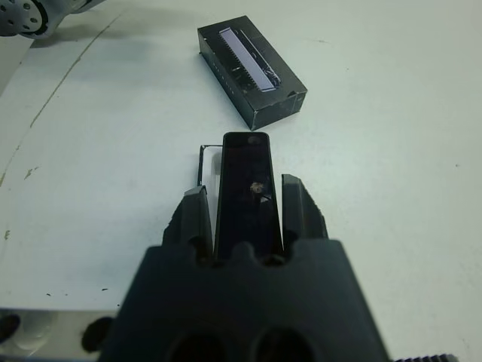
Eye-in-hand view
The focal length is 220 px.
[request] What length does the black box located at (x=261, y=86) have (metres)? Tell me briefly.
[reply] close to 0.117 m
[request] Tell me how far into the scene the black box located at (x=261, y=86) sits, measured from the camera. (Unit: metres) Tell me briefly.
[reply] Somewhere near 0.198 m.
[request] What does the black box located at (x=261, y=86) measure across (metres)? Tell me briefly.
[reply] Around 0.061 m across.
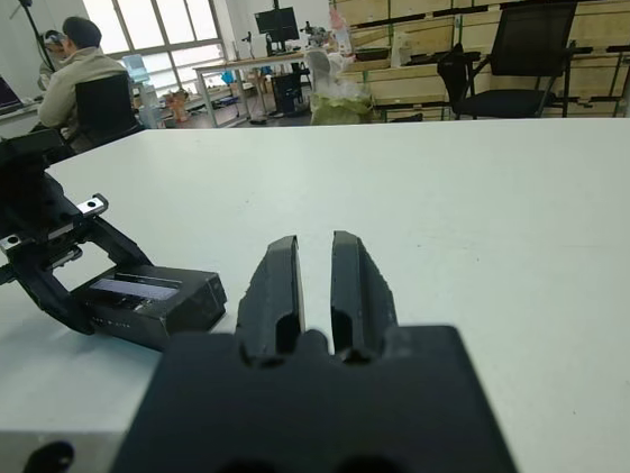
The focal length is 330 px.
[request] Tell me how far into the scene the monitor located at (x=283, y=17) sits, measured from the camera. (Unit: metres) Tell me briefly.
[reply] Somewhere near 3.502 m.
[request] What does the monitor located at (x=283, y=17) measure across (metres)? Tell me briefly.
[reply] Around 0.397 m across.
